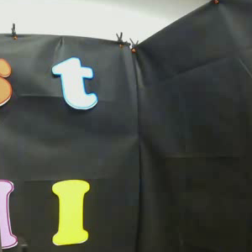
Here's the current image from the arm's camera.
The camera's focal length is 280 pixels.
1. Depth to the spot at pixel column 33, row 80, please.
Approx. 38.2 inches.
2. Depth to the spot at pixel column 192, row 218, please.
Approx. 33.5 inches.
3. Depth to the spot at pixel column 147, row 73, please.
Approx. 43.2 inches.
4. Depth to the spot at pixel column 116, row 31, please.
Approx. 48.3 inches.
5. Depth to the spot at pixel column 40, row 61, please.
Approx. 39.7 inches.
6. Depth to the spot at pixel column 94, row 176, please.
Approx. 39.1 inches.
